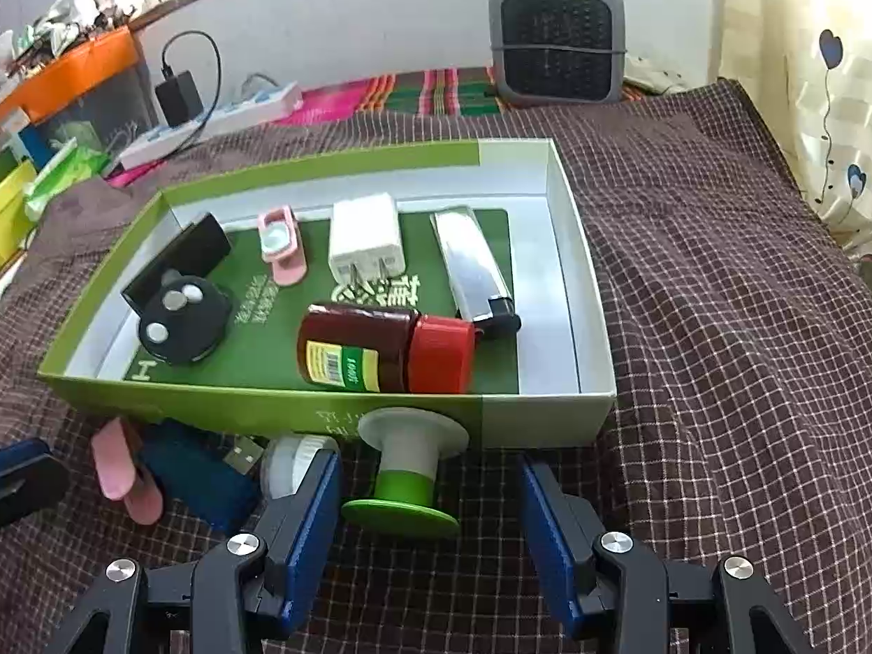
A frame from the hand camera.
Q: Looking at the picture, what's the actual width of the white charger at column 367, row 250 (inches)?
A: 1.3
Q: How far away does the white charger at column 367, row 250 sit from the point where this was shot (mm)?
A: 178
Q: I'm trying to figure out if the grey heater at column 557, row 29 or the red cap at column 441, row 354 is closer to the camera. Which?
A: red cap
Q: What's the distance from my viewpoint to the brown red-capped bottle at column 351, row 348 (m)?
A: 0.134
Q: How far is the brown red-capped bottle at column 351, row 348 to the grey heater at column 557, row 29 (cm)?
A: 32.4
